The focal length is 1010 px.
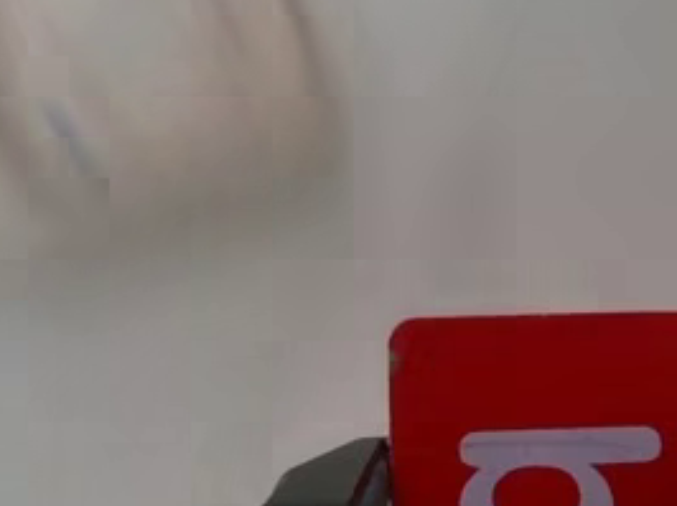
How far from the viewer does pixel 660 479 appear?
91 millimetres

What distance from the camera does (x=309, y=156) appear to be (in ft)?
0.474

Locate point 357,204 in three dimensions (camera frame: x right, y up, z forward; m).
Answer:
(0.003, 0.006, 0.141)

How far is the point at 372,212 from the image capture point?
141 mm

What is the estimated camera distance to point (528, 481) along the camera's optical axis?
93 millimetres

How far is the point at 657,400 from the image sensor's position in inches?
3.69

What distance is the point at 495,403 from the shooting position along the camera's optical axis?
0.314 ft

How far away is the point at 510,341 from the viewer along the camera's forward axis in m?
0.098

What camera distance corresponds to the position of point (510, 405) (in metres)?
0.095

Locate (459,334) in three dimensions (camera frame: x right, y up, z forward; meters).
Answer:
(0.012, -0.008, 0.099)

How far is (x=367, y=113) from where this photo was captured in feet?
0.476
